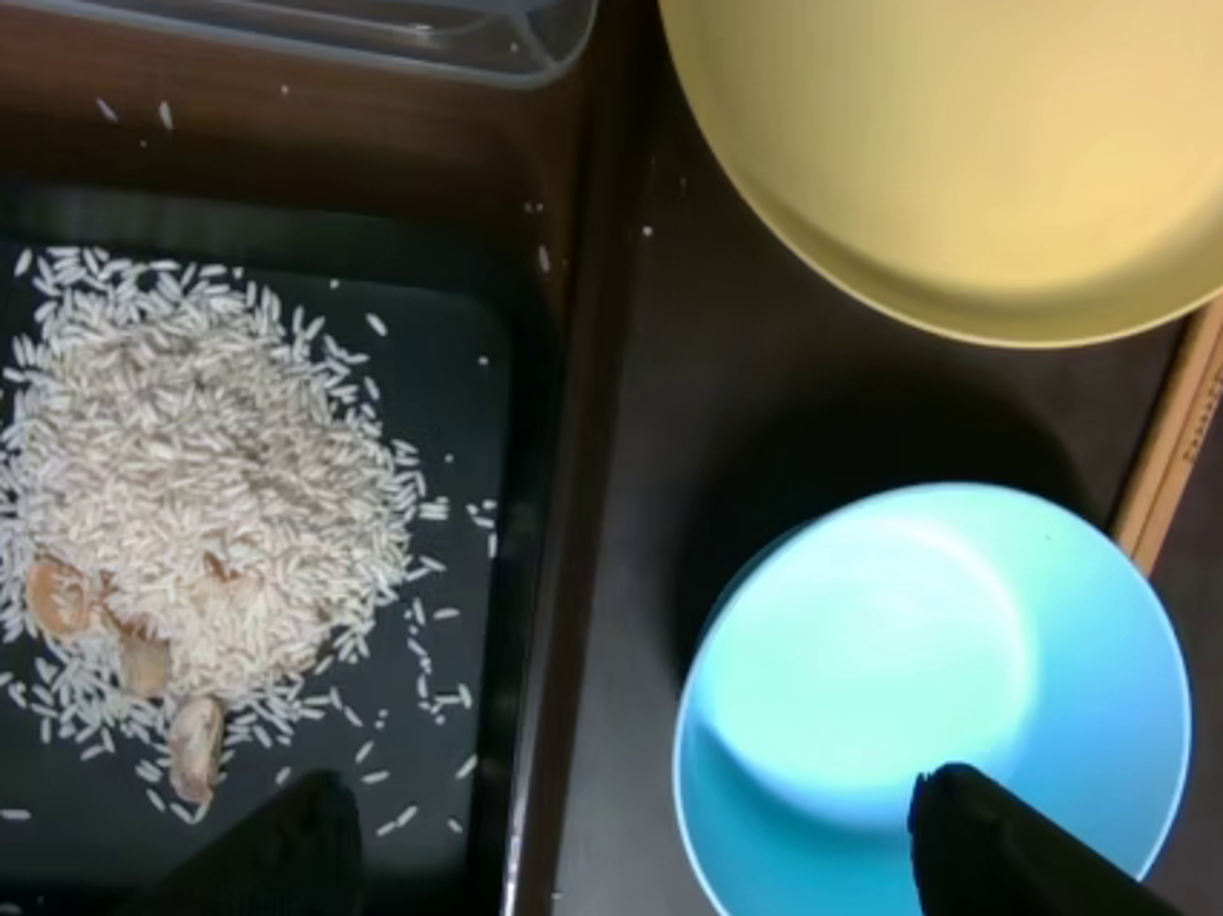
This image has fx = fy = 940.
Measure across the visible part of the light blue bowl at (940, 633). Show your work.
Physical size: about 12.0 cm
Opposite edges: (696, 869), (1153, 592)
Size in pixels = sqrt((1153 - 696)^2 + (869 - 592)^2) = 534 px
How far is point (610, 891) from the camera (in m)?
0.248
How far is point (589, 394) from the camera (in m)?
0.233
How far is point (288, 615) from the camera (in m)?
0.224
